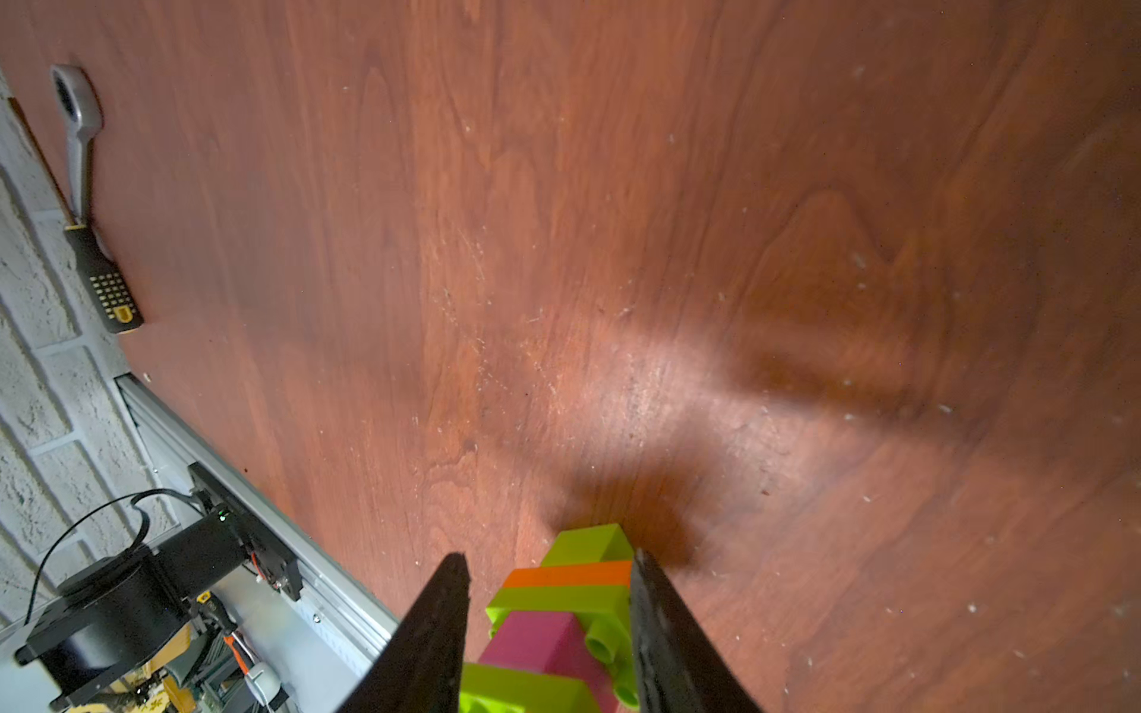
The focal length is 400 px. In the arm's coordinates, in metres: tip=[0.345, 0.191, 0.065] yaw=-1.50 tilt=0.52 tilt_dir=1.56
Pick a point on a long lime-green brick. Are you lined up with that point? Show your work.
Long lime-green brick: at (493, 689)
Where the gripper would land: (632, 447)
Error right in the picture: about -0.013 m
Error up in the picture: about -0.038 m
Picture right, in the arm's axes = (cos(yaw), sin(yaw)) = (cos(-1.50), sin(-1.50)) = (0.071, -0.997)
Picture up, in the arm's axes = (-sin(yaw), cos(yaw)) = (0.997, 0.071)
Move = error right * picture right + error up * picture up = -0.013 * (0.071, -0.997) + (-0.038) * (0.997, 0.071) = (-0.039, 0.010) m
New position = tip + move = (0.345, 0.191) + (-0.039, 0.010) = (0.306, 0.201) m
Length of the move = sqrt((-0.039)^2 + 0.010^2) = 0.040 m
Lined up (within 0.02 m)? 0.040 >= 0.02, so no
